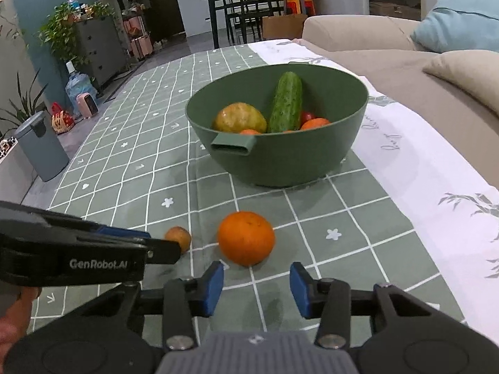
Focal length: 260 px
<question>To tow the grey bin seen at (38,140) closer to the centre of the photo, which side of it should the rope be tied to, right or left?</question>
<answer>right</answer>
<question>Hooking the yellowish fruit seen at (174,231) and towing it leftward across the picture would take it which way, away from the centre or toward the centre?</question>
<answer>away from the centre</answer>
